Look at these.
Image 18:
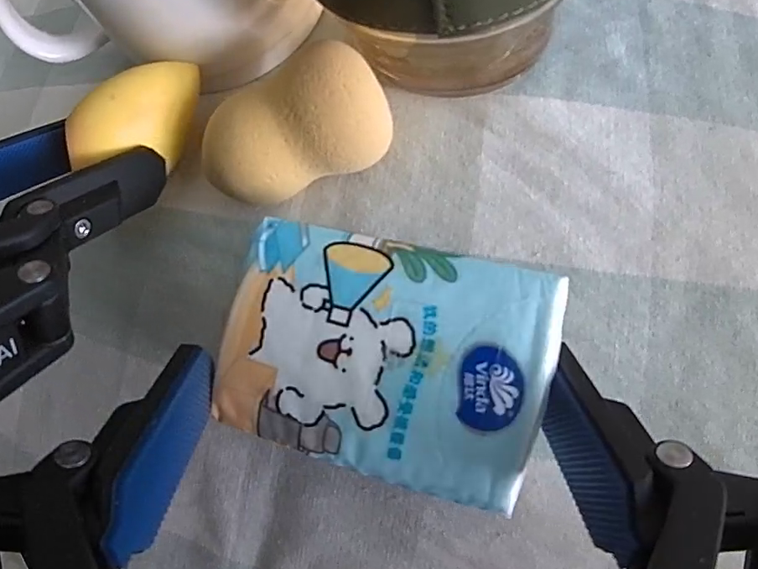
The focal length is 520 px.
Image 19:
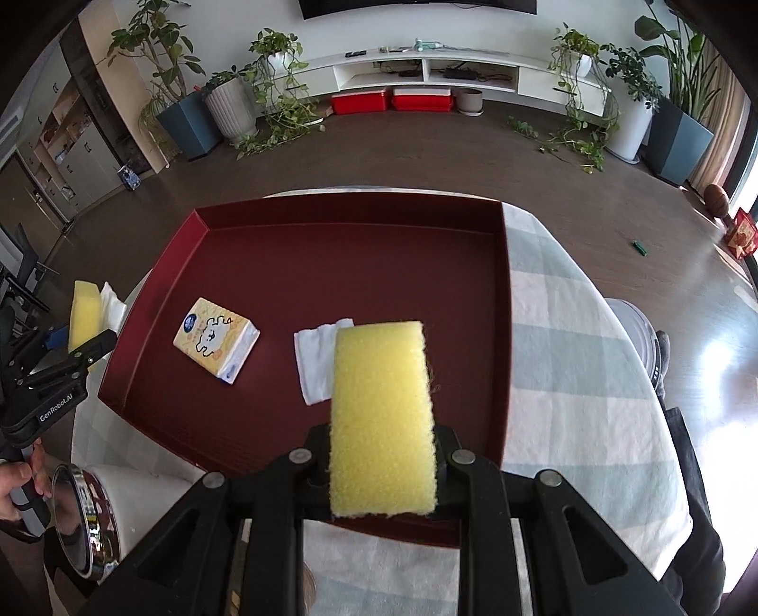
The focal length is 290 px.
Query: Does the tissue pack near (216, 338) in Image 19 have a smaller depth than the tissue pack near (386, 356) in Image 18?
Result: no
